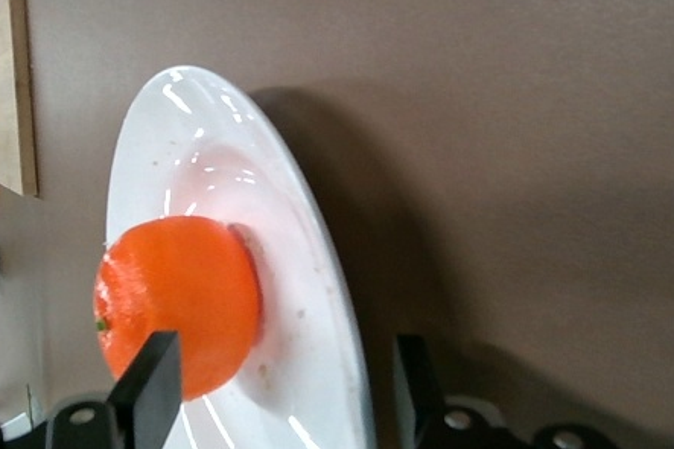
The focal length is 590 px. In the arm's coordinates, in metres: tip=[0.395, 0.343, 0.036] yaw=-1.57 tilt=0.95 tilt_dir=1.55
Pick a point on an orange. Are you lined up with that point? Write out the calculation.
Orange: at (177, 274)
Where the gripper would land, going straight down: (402, 326)
Gap right in the picture ≈ -0.074 m
Gap up in the picture ≈ 0.007 m
Picture right, in the arm's axes = (cos(yaw), sin(yaw)) = (cos(-1.57), sin(-1.57)) = (0.001, -1.000)
Picture up, in the arm's axes = (-sin(yaw), cos(yaw)) = (1.000, 0.001)
Move = gap right × picture right + gap up × picture up = -0.074 × (0.001, -1.000) + 0.007 × (1.000, 0.001) = (0.007, 0.074) m
New position = tip + move = (0.395, 0.343) + (0.007, 0.074) = (0.402, 0.417) m
Distance to move = √(0.007² + 0.074²) = 0.074 m
Lined up (within 0.02 m)? 0.074 ≥ 0.02, so no
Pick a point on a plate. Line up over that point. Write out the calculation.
Plate: at (282, 439)
Where the gripper would land, going straight down: (402, 326)
Gap right in the picture ≈ -0.060 m
Gap up in the picture ≈ -0.065 m
Picture right, in the arm's axes = (cos(yaw), sin(yaw)) = (cos(-1.57), sin(-1.57)) = (0.001, -1.000)
Picture up, in the arm's axes = (-sin(yaw), cos(yaw)) = (1.000, 0.001)
Move = gap right × picture right + gap up × picture up = -0.060 × (0.001, -1.000) + (-0.065) × (1.000, 0.001) = (-0.065, 0.060) m
New position = tip + move = (0.395, 0.343) + (-0.065, 0.060) = (0.330, 0.403) m
Distance to move = √((-0.065)² + 0.060²) = 0.088 m
Lined up before moving (within 0.02 m)? 0.088 ≥ 0.02, so no
